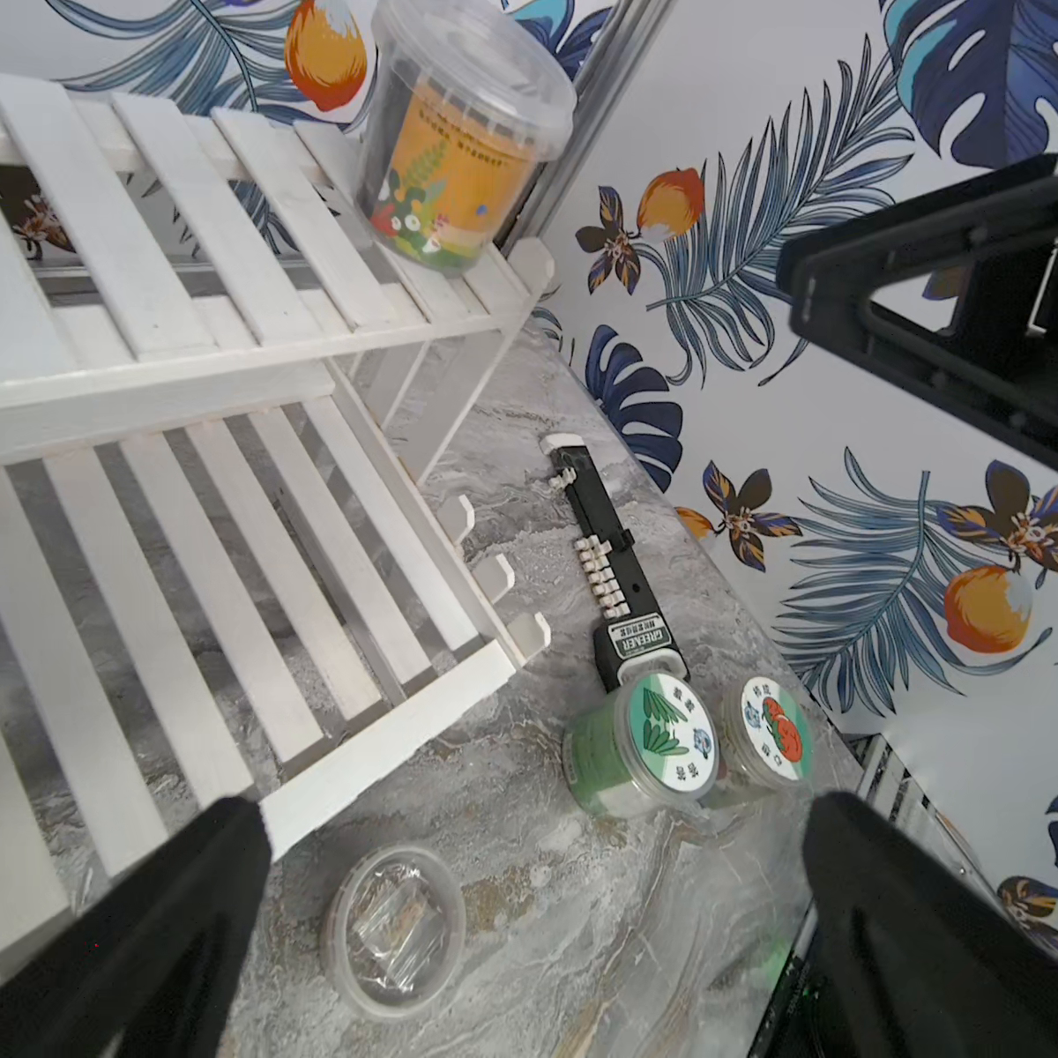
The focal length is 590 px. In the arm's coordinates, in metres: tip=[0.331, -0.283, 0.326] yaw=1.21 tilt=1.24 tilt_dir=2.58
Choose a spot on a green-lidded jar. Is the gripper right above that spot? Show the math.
Green-lidded jar: at (641, 755)
Spot straight below the gripper: (229, 975)
Gap right in the picture ≈ 0.211 m
Gap up in the picture ≈ 0.113 m
Picture right, in the arm's axes = (cos(yaw), sin(yaw)) = (cos(1.21), sin(1.21)) = (0.353, 0.936)
Picture up, in the arm's axes = (-sin(yaw), cos(yaw)) = (-0.936, 0.353)
Move = gap right × picture right + gap up × picture up = 0.211 × (0.353, 0.936) + 0.113 × (-0.936, 0.353) = (-0.031, 0.237) m
Target = tip + move = (0.331, -0.283) + (-0.031, 0.237) = (0.300, -0.046) m
Distance to move = √((-0.031)² + 0.237²) = 0.239 m
Lined up (within 0.02 m)? 0.239 ≥ 0.02, so no
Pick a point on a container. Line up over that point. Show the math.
Container: at (471, 115)
Spot straight below the gripper: (229, 975)
Gap right in the picture ≈ -0.038 m, ignoring height (the point only appears right of the landing spot because of the viewpoint)
Gap up in the picture ≈ 0.176 m
Picture right, in the arm's axes = (cos(yaw), sin(yaw)) = (cos(1.21), sin(1.21)) = (0.353, 0.936)
Picture up, in the arm's axes = (-sin(yaw), cos(yaw)) = (-0.936, 0.353)
Move = gap right × picture right + gap up × picture up = -0.038 × (0.353, 0.936) + 0.176 × (-0.936, 0.353) = (-0.178, 0.027) m
Target = tip + move = (0.331, -0.283) + (-0.178, 0.027) = (0.153, -0.256) m
Distance to move = √((-0.178)² + 0.027²) = 0.180 m
Lined up already (within 0.02 m)? 0.180 ≥ 0.02, so no
